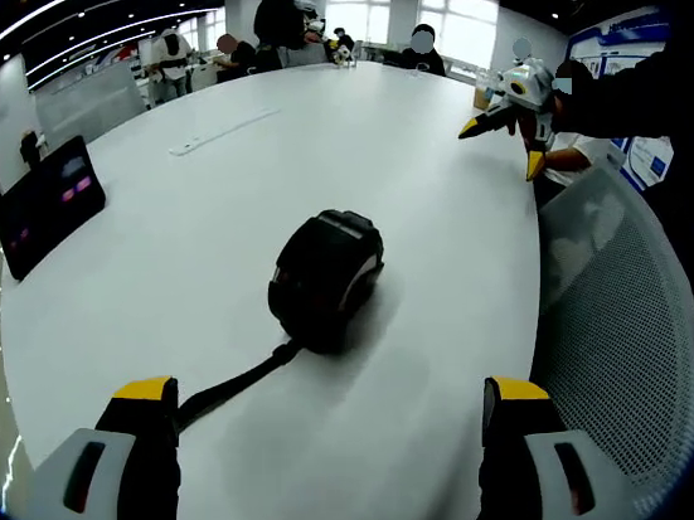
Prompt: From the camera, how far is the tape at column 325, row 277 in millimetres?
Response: around 141 mm

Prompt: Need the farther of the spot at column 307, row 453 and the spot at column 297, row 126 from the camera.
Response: the spot at column 297, row 126

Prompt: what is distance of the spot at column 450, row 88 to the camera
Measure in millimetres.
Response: around 1112 mm

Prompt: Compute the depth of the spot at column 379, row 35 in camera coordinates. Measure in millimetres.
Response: around 4076 mm

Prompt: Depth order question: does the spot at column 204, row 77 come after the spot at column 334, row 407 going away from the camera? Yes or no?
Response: yes

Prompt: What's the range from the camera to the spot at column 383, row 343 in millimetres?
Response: around 203 mm

